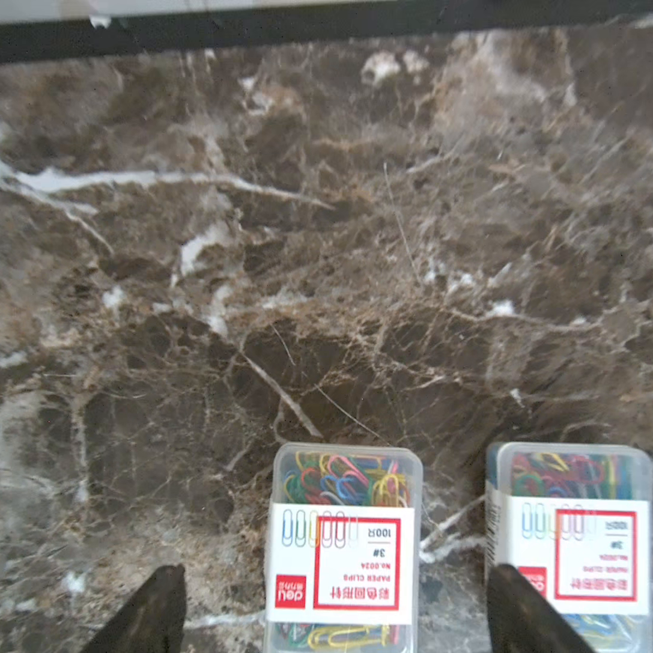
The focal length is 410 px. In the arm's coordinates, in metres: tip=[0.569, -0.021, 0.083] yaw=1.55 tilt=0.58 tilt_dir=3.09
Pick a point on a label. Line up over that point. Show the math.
Label: at (340, 551)
Going straight down, the gripper lands at: (332, 536)
Error right in the picture ≈ 0.002 m
Error up in the picture ≈ -0.005 m
Picture right, in the arm's axes = (cos(yaw), sin(yaw)) = (cos(1.55), sin(1.55)) = (0.021, 1.000)
Picture up, in the arm's axes = (-sin(yaw), cos(yaw)) = (-1.000, 0.021)
Move = error right × picture right + error up × picture up = 0.002 × (0.021, 1.000) + (-0.005) × (-1.000, 0.021) = (0.005, 0.002) m
New position = tip + move = (0.569, -0.021) + (0.005, 0.002) = (0.574, -0.019) m
Distance to move = √(0.005² + 0.002²) = 0.005 m
Lined up already (within 0.02 m)? 0.005 < 0.02, so yes
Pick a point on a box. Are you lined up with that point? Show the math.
Box: at (348, 491)
Going straight down, the gripper lands at: (332, 536)
Error right in the picture ≈ 0.005 m
Error up in the picture ≈ 0.013 m
Picture right, in the arm's axes = (cos(yaw), sin(yaw)) = (cos(1.55), sin(1.55)) = (0.021, 1.000)
Picture up, in the arm's axes = (-sin(yaw), cos(yaw)) = (-1.000, 0.021)
Move = error right × picture right + error up × picture up = 0.005 × (0.021, 1.000) + 0.013 × (-1.000, 0.021) = (-0.013, 0.005) m
New position = tip + move = (0.569, -0.021) + (-0.013, 0.005) = (0.556, -0.016) m
Distance to move = √((-0.013)² + 0.005²) = 0.014 m
Lined up (within 0.02 m)? 0.014 < 0.02, so yes
